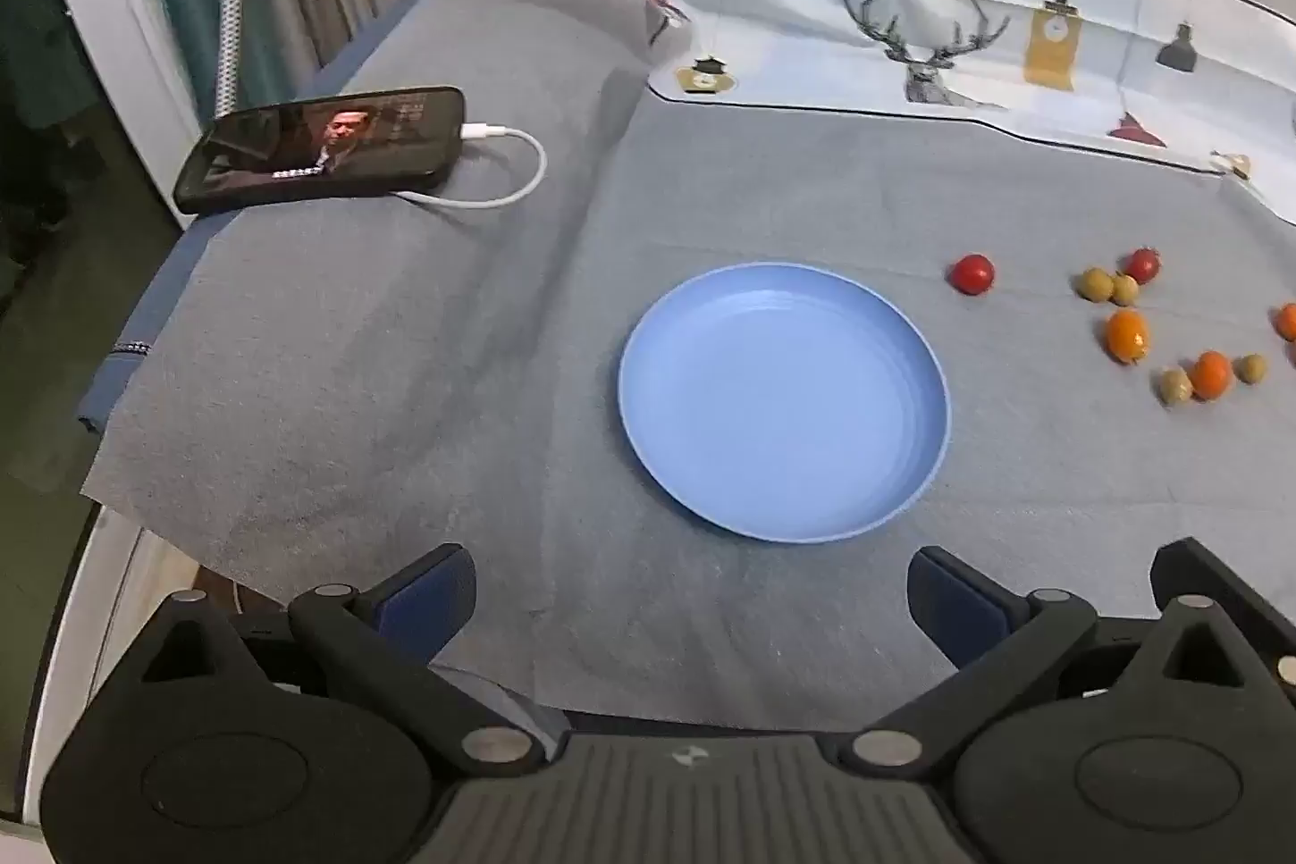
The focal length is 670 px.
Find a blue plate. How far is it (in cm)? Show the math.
Pixel: (782, 400)
Opposite edges: (618, 403), (949, 403)
Size in the image = 949 − 618 = 331 px
Real size ≈ 19.3 cm
Distance from the camera = focal length × real size / size in the image = 670 × 19.3 / 331 = 39.1 cm
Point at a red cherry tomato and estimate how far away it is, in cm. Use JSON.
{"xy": [971, 275], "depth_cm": 45.0}
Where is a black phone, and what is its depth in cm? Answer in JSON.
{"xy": [365, 142], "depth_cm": 28.3}
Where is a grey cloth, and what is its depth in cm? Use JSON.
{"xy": [365, 384], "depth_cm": 24.7}
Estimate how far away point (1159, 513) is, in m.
0.354
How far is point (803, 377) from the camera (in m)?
0.402
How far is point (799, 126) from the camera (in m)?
0.563
